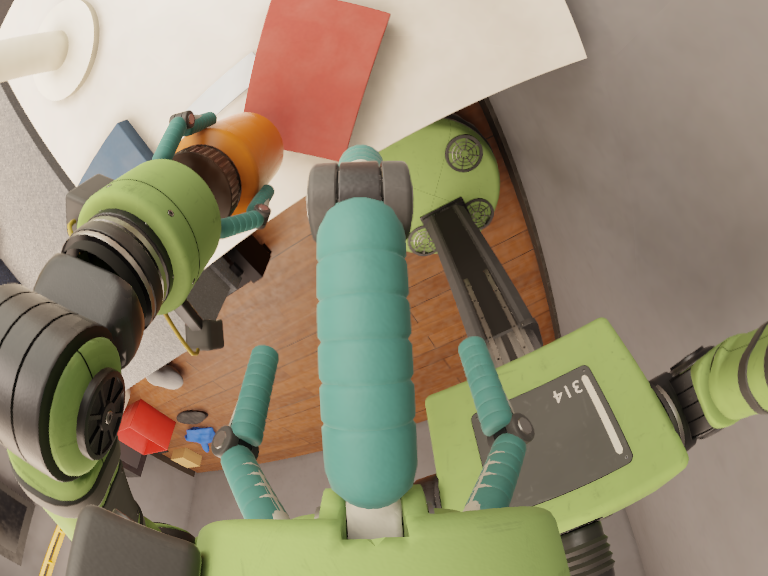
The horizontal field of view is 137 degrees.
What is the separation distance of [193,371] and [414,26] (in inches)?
94.88

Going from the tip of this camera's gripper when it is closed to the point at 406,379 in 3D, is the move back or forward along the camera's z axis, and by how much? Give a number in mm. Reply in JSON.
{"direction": "back", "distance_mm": 90}

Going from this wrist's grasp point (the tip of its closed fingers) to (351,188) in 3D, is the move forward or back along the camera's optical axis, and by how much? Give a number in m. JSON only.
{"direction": "back", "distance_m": 0.087}

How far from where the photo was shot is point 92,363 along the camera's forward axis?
0.243ft

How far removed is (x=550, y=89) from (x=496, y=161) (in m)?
0.570

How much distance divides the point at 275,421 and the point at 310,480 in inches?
30.02

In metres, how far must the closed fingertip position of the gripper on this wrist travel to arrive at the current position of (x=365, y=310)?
0.092

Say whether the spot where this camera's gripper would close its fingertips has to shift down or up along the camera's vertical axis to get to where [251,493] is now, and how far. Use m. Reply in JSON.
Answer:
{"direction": "down", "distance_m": 0.059}

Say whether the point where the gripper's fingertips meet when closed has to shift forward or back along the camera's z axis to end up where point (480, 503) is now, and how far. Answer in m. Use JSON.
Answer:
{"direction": "back", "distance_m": 0.054}

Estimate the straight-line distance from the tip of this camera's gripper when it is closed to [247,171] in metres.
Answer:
0.172

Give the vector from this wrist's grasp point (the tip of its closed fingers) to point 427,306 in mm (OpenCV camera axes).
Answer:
(245, 95, 1611)

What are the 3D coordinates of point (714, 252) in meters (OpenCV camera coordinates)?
(0.500, -0.054, 0.298)

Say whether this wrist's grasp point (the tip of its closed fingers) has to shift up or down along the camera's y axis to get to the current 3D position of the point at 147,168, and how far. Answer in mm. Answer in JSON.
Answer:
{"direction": "up", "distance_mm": 73}

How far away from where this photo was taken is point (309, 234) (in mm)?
1429

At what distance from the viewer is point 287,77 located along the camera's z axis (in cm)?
30.8

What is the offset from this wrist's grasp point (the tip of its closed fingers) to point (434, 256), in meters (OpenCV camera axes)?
(0.253, -0.160, 1.414)

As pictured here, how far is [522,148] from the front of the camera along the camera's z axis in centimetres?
99.6

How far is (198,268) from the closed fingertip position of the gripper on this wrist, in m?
0.100

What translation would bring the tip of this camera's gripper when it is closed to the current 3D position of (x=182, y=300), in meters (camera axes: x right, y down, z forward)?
(-0.105, 0.001, 0.022)

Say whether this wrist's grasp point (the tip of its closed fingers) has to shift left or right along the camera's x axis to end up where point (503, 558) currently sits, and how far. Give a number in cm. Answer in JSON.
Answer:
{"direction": "right", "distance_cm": 2.4}
